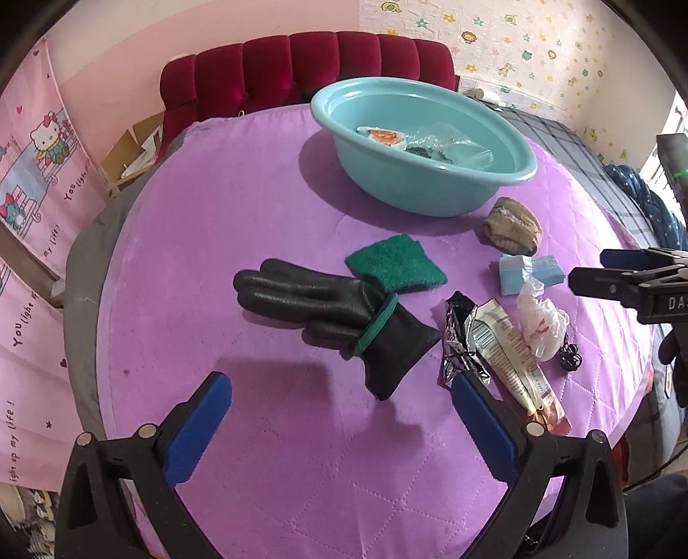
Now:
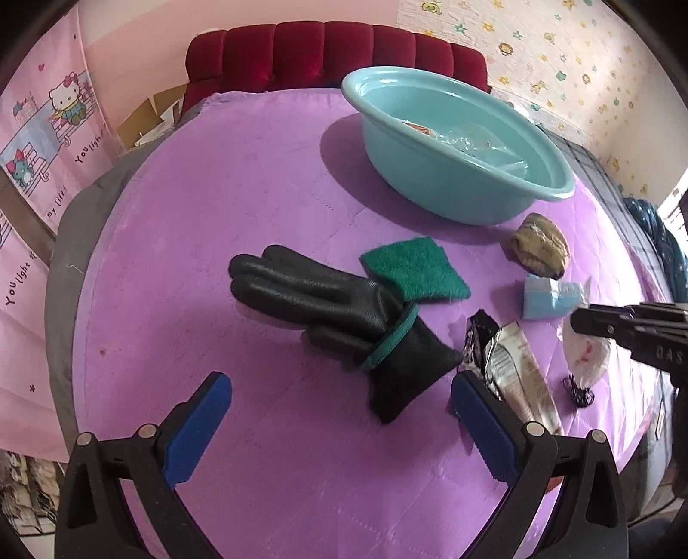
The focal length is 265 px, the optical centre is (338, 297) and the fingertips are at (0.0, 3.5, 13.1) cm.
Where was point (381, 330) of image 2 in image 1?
[367, 319]
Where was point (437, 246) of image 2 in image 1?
[413, 241]
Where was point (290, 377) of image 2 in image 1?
[296, 370]
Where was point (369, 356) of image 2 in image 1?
[358, 341]
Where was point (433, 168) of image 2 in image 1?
[400, 174]
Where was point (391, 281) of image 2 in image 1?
[373, 277]
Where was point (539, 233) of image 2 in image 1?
[508, 215]
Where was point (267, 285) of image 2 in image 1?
[268, 293]
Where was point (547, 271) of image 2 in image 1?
[520, 249]
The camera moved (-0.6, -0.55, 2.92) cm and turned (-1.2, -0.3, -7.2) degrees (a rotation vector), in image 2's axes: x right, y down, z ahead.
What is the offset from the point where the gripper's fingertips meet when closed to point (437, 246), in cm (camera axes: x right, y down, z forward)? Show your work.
In image 1: (413, 241)
Lens distortion: too large to triangulate
Depth ≈ 21.9 cm
Right of the camera ≈ 8.6 cm
Down from the camera ≈ -4.5 cm
Offset = (right, down, depth) − fingertips = (8.6, -4.5, 21.9) − (0.0, 3.5, 13.1) = (8.6, -8.0, 8.8) cm
Between the fingers? no
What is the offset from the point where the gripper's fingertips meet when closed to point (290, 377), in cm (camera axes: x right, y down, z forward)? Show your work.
In image 1: (296, 370)
Lens distortion: small
Corrected for the turn = (296, 370) rotated by (1.2, 0.3, 7.2) degrees = (289, 358)
Disparity in y = 358 − 377 = -19 px
Pixels from centre = 358 − 297 = 61 px
Depth = (focal length × move down − pixels from centre × move ahead) / disparity = (265 × (-0.55) − 61 × 2.92) / (-19) = (-145.75 − 178.12) / (-19) = -323.87 / (-19) = 17.0 cm
Right of the camera ≈ -3.3 cm
Down from the camera ≈ 5.4 cm
Offset = (right, down, depth) − fingertips = (-3.3, 5.4, 17.0) − (0.0, 3.5, 13.1) = (-3.3, 1.9, 3.9) cm
Between the fingers? no
